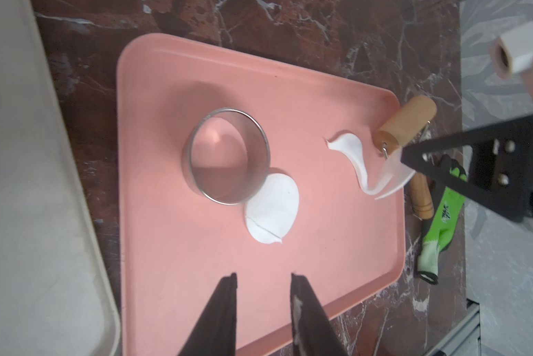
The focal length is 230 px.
- gripper lateral delta to the wooden roller near [403, 126] (millimetres): right: 191
- the wooden roller near [403, 126] approach depth from the jaw tips (millimetres): 236
- the round white dumpling wrapper sideways correction (millimetres): right: 10
- TCP advance needed to reach the round white dumpling wrapper (millimetres): 126
